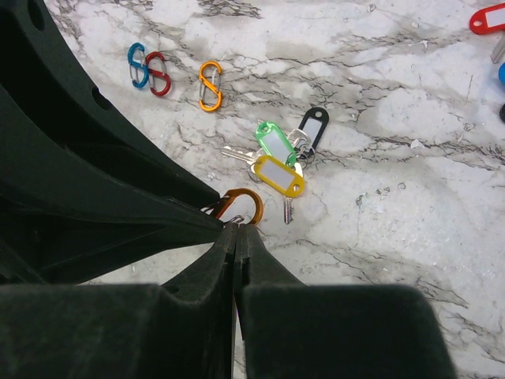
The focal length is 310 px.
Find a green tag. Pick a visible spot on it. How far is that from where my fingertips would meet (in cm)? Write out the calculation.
Where the fingertips would meet: pixel (239, 229), depth ≈ 14.9 cm
Green tag: pixel (272, 140), depth ≈ 27.7 cm
Forward = object depth − fingertip depth = 27.7 − 14.9 = 12.8 cm
Right of the fingertips ≈ 2.3 cm
Down from the fingertips ≈ -6.3 cm
Total distance = √(forward² + right² + down²) = √(12.8² + 2.3² + (-6.3)²) = 14.5 cm
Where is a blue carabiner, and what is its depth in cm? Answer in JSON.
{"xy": [137, 46], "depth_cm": 32.3}
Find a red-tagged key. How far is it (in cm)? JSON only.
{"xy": [488, 20], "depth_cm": 25.5}
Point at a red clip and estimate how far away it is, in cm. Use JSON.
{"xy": [155, 54], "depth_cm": 31.6}
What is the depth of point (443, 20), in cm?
26.6
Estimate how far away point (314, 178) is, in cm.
26.9
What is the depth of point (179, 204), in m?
0.133
